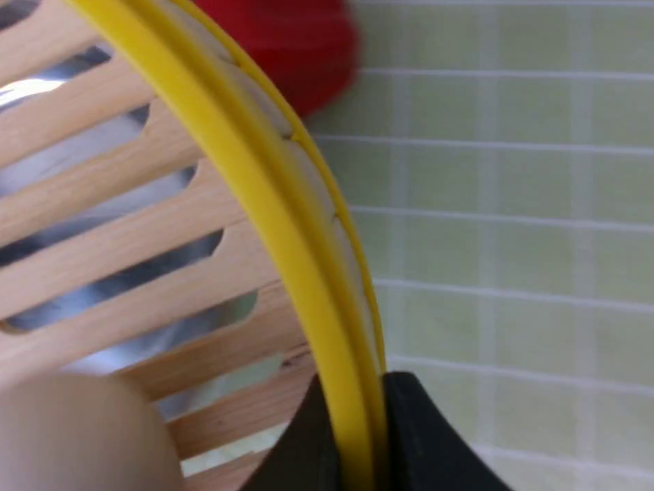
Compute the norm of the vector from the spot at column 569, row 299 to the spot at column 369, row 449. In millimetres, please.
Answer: Estimated: 249 millimetres.
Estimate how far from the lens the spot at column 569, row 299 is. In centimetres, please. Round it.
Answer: About 31 centimetres from the camera.
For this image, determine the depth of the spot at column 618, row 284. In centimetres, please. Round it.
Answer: Approximately 30 centimetres.
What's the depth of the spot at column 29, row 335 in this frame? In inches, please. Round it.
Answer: It's roughly 5 inches from the lens.
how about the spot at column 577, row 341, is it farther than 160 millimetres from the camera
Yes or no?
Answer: yes
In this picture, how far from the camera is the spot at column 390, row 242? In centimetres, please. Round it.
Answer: The depth is 33 centimetres.
